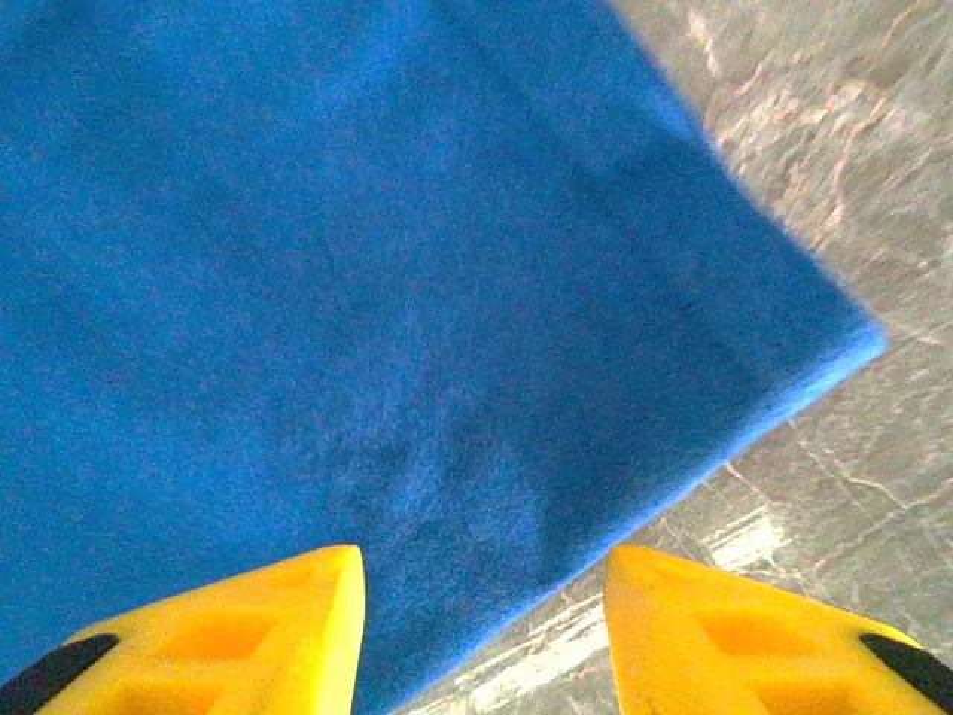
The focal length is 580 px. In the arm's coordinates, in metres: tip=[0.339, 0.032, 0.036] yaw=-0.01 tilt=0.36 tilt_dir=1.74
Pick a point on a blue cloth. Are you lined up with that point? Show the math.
Blue cloth: pixel (405, 279)
Where the gripper would land: (491, 520)
Error right in the image ≈ -0.017 m
Error up in the image ≈ 0.047 m
Image right, in the arm's axes = (cos(yaw), sin(yaw)) = (cos(-0.01), sin(-0.01)) = (1.000, -0.010)
Image up, in the arm's axes = (-sin(yaw), cos(yaw)) = (0.010, 1.000)
Move = error right × image right + error up × image up = -0.017 × (1.000, -0.010) + 0.047 × (0.010, 1.000) = (-0.017, 0.047) m
Goal = tip + move = (0.339, 0.032) + (-0.017, 0.047) = (0.322, 0.079) m
Length of the move = √((-0.017)² + 0.047²) = 0.050 m
Lined up (within 0.02 m)? 0.050 ≥ 0.02, so no
